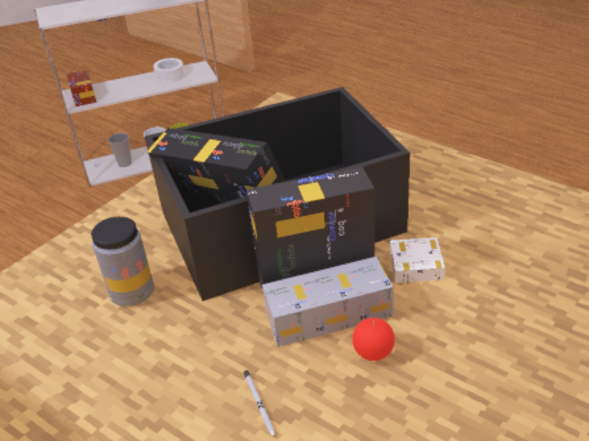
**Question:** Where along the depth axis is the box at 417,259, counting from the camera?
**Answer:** 1148 millimeters

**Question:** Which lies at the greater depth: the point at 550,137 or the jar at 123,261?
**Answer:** The point at 550,137

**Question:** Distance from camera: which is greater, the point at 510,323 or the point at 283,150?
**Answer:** The point at 283,150

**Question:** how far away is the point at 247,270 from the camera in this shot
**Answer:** 1152 millimeters

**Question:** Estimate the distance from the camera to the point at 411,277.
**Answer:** 1141 millimeters

